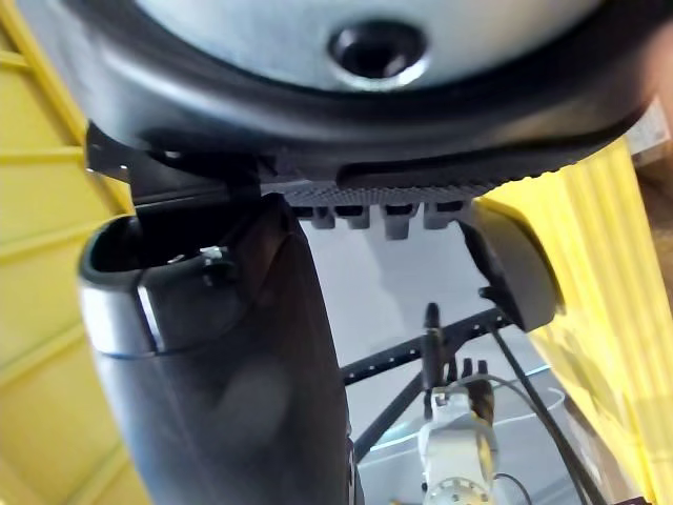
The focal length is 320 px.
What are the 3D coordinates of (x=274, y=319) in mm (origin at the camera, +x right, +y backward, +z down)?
(-13, -61, 12)

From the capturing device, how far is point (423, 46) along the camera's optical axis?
0.155ft

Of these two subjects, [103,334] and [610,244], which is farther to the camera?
[610,244]

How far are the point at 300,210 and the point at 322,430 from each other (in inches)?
2.38

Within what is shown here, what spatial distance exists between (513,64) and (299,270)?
0.054 m

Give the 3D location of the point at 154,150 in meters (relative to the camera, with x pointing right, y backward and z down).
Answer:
(-0.036, -0.060, -0.020)

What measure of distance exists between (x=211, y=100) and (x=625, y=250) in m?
0.254

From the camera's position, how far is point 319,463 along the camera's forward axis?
2.87 inches

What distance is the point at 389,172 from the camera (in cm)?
6.4

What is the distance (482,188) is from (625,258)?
0.203 metres

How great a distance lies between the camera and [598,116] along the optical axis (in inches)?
2.05

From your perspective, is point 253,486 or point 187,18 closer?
point 187,18

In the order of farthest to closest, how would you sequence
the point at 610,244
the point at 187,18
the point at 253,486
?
the point at 610,244, the point at 253,486, the point at 187,18

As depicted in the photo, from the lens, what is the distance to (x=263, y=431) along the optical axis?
0.062m

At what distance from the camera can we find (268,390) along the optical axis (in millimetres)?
60

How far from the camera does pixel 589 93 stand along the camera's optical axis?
0.158 ft

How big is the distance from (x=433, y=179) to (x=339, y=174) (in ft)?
0.064

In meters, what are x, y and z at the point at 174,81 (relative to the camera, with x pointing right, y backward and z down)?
(-0.026, -0.048, -0.027)

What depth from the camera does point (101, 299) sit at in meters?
0.052

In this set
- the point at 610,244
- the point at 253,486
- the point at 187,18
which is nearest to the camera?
the point at 187,18

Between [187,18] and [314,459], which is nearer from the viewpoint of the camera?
[187,18]

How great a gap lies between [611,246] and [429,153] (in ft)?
0.720

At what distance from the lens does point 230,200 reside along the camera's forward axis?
62mm
